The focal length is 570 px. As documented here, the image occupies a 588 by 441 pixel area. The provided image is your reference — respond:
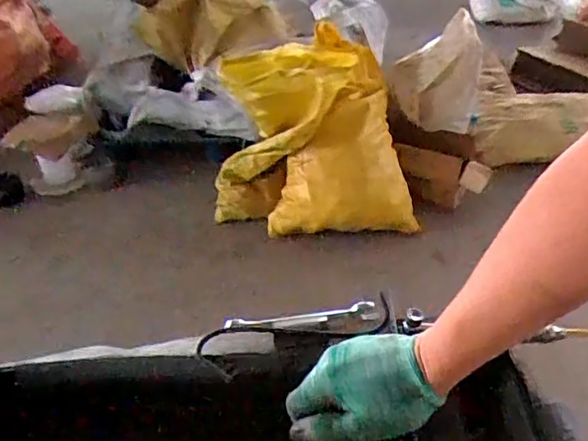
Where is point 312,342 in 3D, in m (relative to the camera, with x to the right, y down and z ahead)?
(0.020, 0.129, 0.602)

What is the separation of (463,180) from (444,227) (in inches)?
6.95

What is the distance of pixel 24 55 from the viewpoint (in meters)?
2.465

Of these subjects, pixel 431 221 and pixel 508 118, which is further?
pixel 508 118

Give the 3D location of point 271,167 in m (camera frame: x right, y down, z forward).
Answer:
(-0.072, -0.171, 1.841)

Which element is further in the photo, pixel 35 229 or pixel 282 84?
pixel 35 229

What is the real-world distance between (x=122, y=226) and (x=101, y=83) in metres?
0.513

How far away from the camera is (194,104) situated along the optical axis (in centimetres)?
198.1

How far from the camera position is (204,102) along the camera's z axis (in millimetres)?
1953

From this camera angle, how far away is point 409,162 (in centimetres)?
188.0

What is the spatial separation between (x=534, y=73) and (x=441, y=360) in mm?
2145

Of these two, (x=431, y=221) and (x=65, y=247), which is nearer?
(x=431, y=221)

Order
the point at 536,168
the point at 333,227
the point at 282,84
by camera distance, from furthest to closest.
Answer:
1. the point at 536,168
2. the point at 333,227
3. the point at 282,84

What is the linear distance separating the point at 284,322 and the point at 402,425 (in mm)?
197

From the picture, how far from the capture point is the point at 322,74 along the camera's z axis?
147.0 centimetres

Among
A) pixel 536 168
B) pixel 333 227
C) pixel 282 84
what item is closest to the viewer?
pixel 282 84

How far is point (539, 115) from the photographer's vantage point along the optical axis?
210.9 centimetres

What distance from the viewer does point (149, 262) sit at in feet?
6.871

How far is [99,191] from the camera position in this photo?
2111 millimetres

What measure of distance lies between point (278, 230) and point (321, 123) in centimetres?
38.9

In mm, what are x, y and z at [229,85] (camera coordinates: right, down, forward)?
(-184, -386, 1651)

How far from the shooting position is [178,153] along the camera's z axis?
2.095 metres

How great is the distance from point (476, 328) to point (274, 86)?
1239 millimetres
